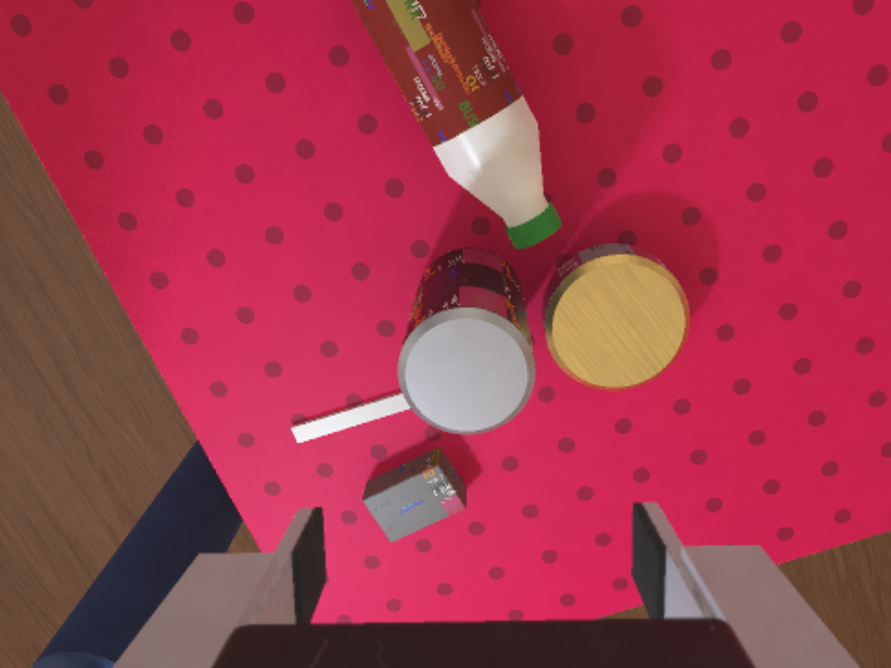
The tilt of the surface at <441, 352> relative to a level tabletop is 0°.
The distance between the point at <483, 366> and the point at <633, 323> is 0.124 m.
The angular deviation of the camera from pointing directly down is 21°.
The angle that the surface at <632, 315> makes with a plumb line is 90°.
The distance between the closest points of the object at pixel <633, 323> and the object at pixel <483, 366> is 0.012 m.
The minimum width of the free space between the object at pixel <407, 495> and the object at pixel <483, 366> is 0.073 m.
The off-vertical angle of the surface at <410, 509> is 90°.
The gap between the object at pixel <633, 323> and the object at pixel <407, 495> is 0.102 m.
